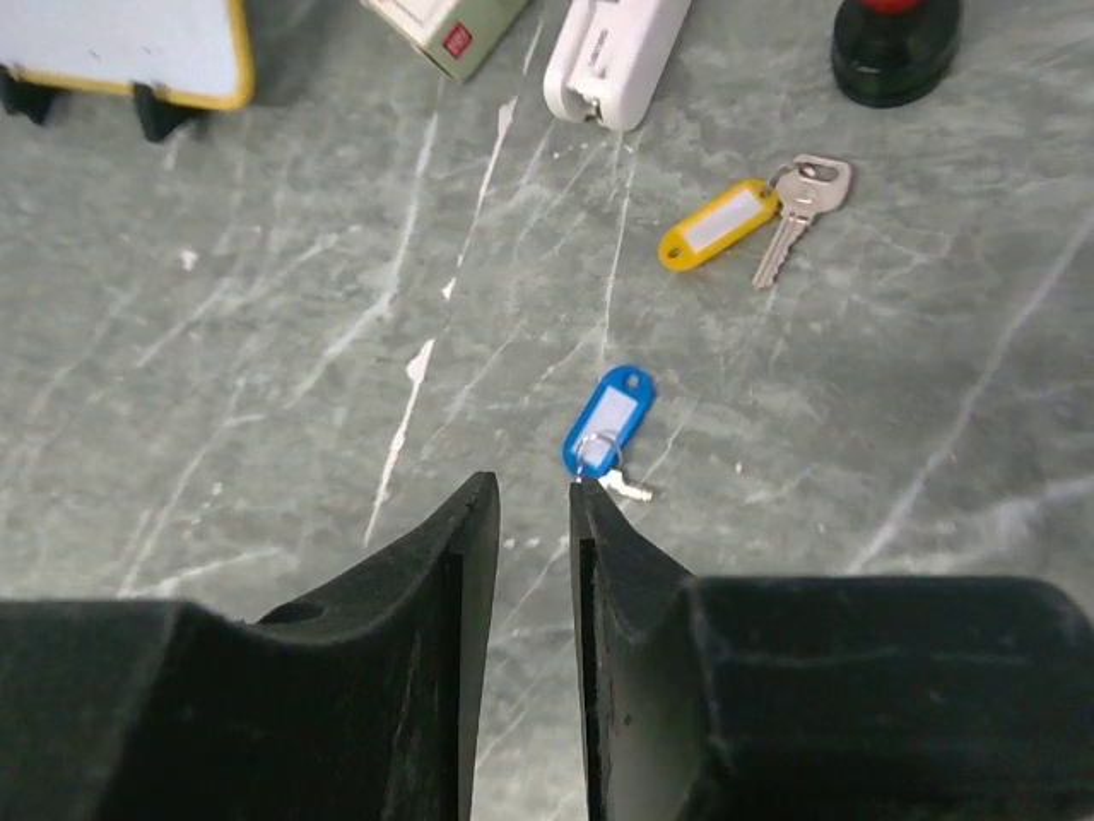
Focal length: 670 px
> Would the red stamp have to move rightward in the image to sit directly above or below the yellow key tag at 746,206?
yes
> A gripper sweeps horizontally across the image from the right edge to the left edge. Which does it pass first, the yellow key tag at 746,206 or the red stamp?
the yellow key tag
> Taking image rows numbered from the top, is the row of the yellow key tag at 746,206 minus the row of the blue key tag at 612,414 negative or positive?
negative
